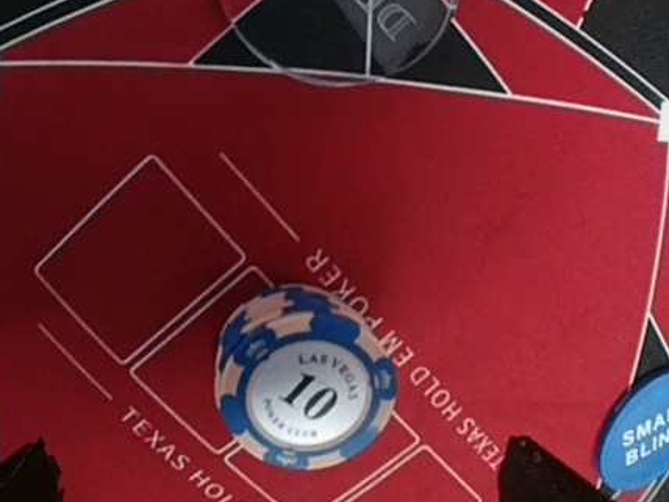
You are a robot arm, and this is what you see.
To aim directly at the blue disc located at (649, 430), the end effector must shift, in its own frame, down.
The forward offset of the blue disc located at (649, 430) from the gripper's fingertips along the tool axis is 3.2 cm.
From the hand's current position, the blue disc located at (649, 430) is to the right.
